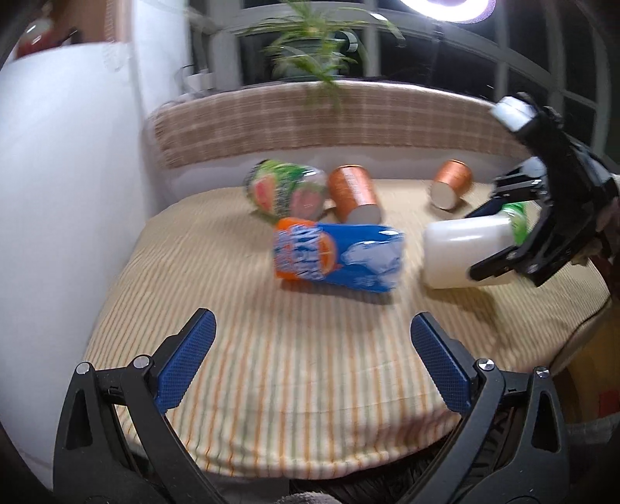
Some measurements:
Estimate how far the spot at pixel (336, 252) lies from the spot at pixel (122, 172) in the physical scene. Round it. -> About 0.42 metres.
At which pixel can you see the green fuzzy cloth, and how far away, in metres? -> I don't see a green fuzzy cloth.
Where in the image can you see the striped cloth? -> (271, 349)
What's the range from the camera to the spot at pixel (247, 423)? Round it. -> About 0.14 metres.
